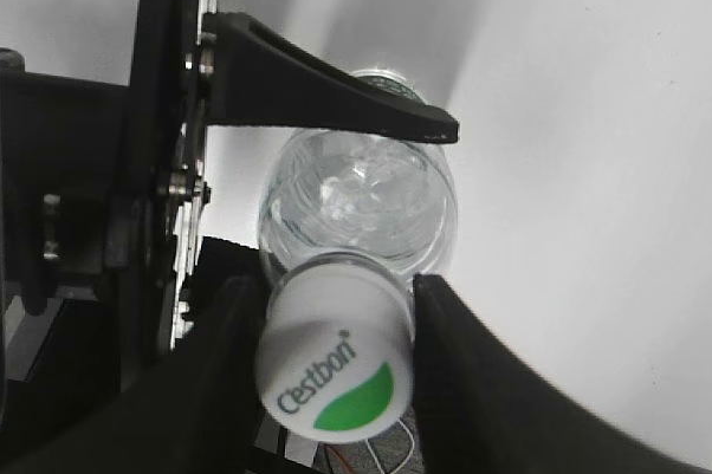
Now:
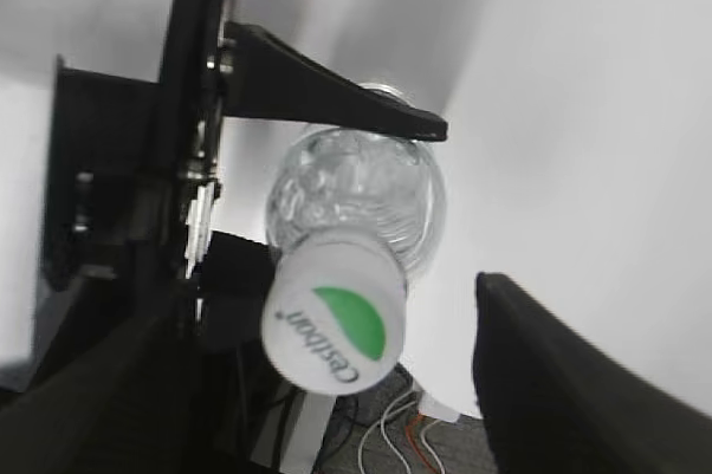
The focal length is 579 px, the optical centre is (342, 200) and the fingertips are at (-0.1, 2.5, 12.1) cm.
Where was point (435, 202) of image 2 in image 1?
[447, 212]
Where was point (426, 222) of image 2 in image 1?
[437, 235]
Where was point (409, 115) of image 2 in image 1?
[416, 116]
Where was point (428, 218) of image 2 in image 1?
[440, 229]
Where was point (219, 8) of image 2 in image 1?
out of view
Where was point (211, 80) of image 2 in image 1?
[190, 82]
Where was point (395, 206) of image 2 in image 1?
[404, 217]
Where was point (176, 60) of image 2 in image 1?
[148, 62]
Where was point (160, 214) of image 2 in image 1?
[140, 236]
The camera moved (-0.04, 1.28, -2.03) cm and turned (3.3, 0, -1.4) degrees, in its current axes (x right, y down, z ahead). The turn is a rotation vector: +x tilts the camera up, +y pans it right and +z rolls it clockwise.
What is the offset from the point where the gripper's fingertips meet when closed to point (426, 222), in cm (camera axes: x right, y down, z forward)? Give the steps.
Match in image 1: (437, 235)
Lens distortion: small
With the camera's turn undone = (437, 235) rotated by (-3.3, 0, 1.4) degrees = (436, 271)
Disparity in y = 271 - 222 = 49 px
Pixels from centre = 271 - 200 = 71 px
Depth = (focal length × move down - pixels from centre × move ahead) / disparity = (579 × 1.28 - 71 × (-2.03)) / 49 = (741.12 - (-144.13)) / 49 = 885.25 / 49 = 18.1 cm
Right of the camera = (x - centre x) × depth / focal length = (426 - 342) × 18.1 / 579 = 2.6 cm
Down from the camera = (y - centre y) × depth / focal length = (222 - 200) × 18.1 / 579 = 0.7 cm
Offset = (right, down, depth) - fingertips = (2.6, 0.7, 18.1) - (-0.1, 2.5, 12.1) = (2.7, -1.8, 6.0) cm
If I closed now, would that point be between the fingertips? no
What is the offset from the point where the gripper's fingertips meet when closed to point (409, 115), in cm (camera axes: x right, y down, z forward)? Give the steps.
Match in image 1: (416, 116)
Lens distortion: small
With the camera's turn undone = (416, 116) rotated by (-3.3, 0, 1.4) degrees = (417, 152)
Disparity in y = 152 - 115 = 37 px
Pixels from centre = 152 - 200 = -48 px
Depth = (focal length × move down - pixels from centre × move ahead) / disparity = (579 × 1.28 - (-48) × (-2.03)) / 37 = (741.12 - 97.44) / 37 = 643.68 / 37 = 17.4 cm
Right of the camera = (x - centre x) × depth / focal length = (409 - 342) × 17.4 / 579 = 2.0 cm
Down from the camera = (y - centre y) × depth / focal length = (115 - 200) × 17.4 / 579 = -2.6 cm
Offset = (right, down, depth) - fingertips = (2.0, -2.6, 17.4) - (-0.1, 2.5, 12.1) = (2.1, -5.1, 5.3) cm
If I closed now, would that point be between the fingertips? no
